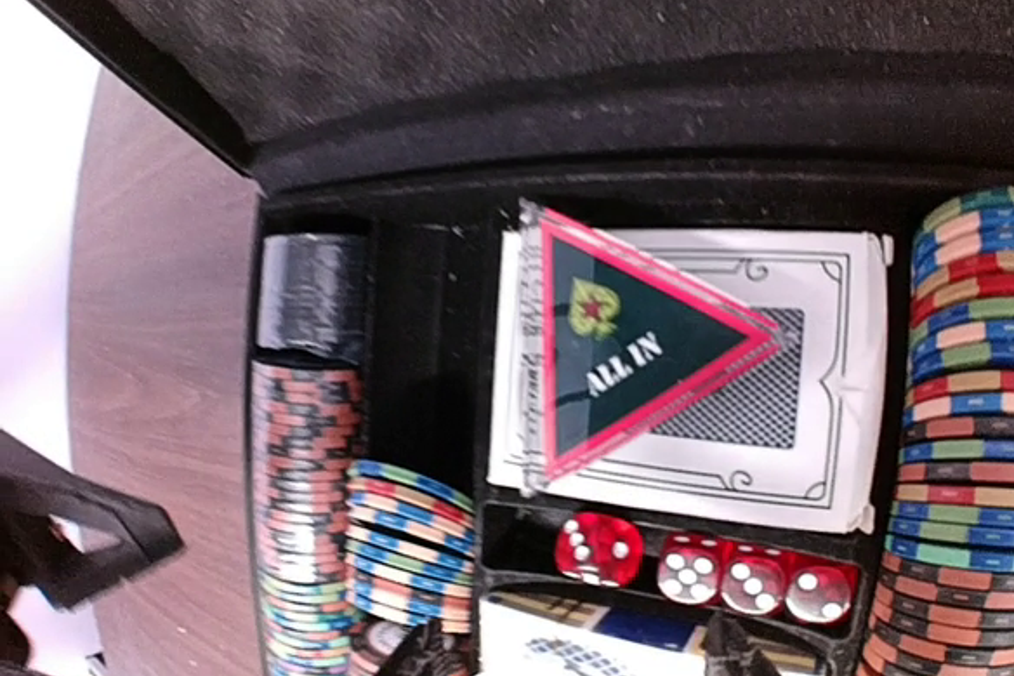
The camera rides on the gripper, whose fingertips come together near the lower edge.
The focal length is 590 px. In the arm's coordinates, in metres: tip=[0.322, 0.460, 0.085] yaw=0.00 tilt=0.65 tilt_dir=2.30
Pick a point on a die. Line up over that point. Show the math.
Die: at (688, 574)
Spot straight below the gripper: (661, 571)
Offset right in the picture ≈ 0.007 m
Offset up in the picture ≈ 0.000 m
Picture right, in the arm's axes = (cos(yaw), sin(yaw)) = (cos(0.00), sin(0.00)) = (1.000, 0.000)
Picture up, in the arm's axes = (-sin(yaw), cos(yaw)) = (0.000, 1.000)
Move = offset right × picture right + offset up × picture up = 0.007 × (1.000, 0.000) + 0.000 × (0.000, 1.000) = (0.007, 0.000) m
Goal = tip + move = (0.322, 0.460) + (0.007, 0.000) = (0.329, 0.460) m
Distance to move = √(0.007² + 0.000²) = 0.007 m
Lined up to begin with (within 0.02 m)? 0.007 < 0.02, so yes
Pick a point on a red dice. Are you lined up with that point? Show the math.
Red dice: at (599, 548)
Spot straight below the gripper: (661, 571)
Offset right in the picture ≈ -0.016 m
Offset up in the picture ≈ 0.005 m
Picture right, in the arm's axes = (cos(yaw), sin(yaw)) = (cos(0.00), sin(0.00)) = (1.000, 0.000)
Picture up, in the arm's axes = (-sin(yaw), cos(yaw)) = (0.000, 1.000)
Move = offset right × picture right + offset up × picture up = -0.016 × (1.000, 0.000) + 0.005 × (0.000, 1.000) = (-0.016, 0.005) m
Goal = tip + move = (0.322, 0.460) + (-0.016, 0.005) = (0.306, 0.465) m
Distance to move = √((-0.016)² + 0.005²) = 0.017 m
Lined up (within 0.02 m)? 0.017 < 0.02, so yes
